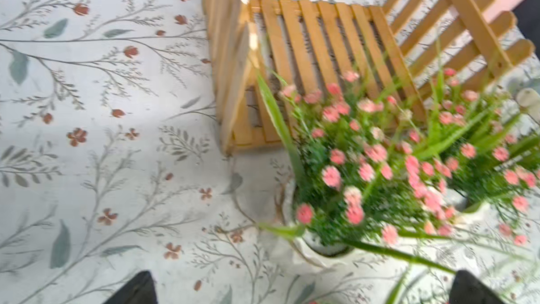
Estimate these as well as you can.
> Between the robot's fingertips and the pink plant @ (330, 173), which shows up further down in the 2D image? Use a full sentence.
The robot's fingertips are further down in the 2D image.
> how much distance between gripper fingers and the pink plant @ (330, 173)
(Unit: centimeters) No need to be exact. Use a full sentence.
The distance from the fingertips to the pink plant @ (330, 173) is 9 cm.
